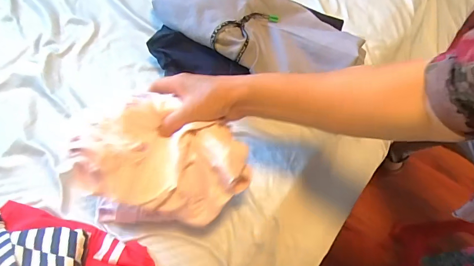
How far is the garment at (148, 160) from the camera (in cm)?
41.4
